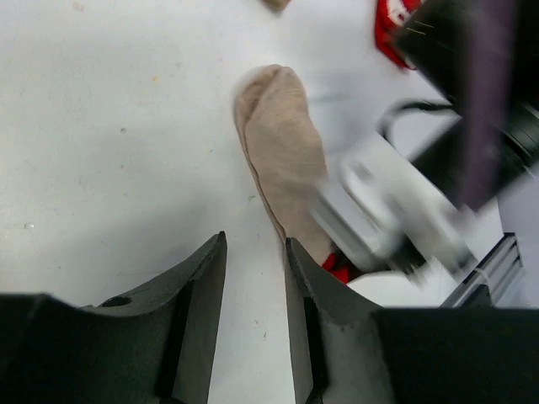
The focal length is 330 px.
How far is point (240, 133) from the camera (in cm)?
25.7
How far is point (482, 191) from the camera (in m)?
0.19
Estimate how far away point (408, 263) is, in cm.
18.4
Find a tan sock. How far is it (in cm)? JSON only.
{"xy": [282, 160], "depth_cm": 26.5}
